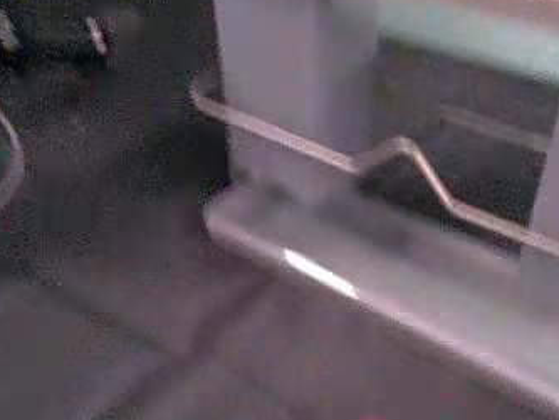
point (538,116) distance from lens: 465 mm
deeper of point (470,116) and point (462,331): point (470,116)
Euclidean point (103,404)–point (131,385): 15 mm
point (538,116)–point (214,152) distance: 224 mm
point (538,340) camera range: 290 mm
